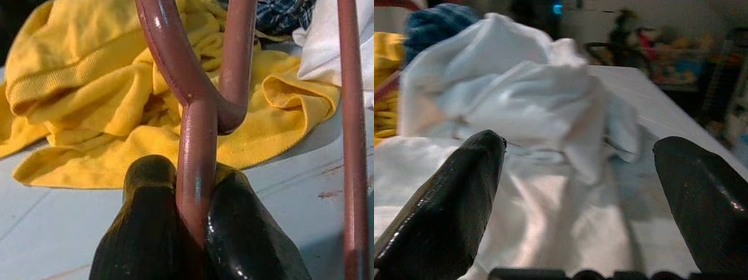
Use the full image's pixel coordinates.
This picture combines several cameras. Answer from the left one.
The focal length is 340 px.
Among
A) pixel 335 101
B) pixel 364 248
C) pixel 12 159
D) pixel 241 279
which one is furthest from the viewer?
pixel 12 159

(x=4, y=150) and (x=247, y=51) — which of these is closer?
(x=247, y=51)

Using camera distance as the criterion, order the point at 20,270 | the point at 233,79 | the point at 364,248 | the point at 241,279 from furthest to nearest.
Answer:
the point at 20,270 → the point at 364,248 → the point at 233,79 → the point at 241,279

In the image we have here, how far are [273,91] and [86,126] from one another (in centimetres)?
13.3

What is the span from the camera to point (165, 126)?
229 mm

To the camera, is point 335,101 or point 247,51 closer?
point 247,51

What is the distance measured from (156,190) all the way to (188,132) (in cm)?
1.5

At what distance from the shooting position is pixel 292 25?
0.984 ft

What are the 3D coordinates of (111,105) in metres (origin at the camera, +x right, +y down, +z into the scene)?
(-0.054, -0.024, 0.235)

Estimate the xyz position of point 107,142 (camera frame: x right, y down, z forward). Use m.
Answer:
(-0.058, 0.002, 0.237)

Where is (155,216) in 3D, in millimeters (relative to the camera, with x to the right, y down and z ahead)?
(-6, 15, 63)

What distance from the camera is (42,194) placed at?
21.6cm

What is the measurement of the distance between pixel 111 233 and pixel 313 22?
22.9 cm

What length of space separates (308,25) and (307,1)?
0.018 metres

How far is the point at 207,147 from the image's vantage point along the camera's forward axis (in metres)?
0.073

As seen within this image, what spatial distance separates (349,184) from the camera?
0.485ft

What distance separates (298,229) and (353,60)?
87mm

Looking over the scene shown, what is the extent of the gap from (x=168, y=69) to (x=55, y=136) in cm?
19.2

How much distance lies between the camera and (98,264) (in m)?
0.060

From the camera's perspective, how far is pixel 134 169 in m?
0.088

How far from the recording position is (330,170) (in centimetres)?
16.9

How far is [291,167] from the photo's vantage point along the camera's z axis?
176 mm

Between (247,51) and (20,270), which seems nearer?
(247,51)
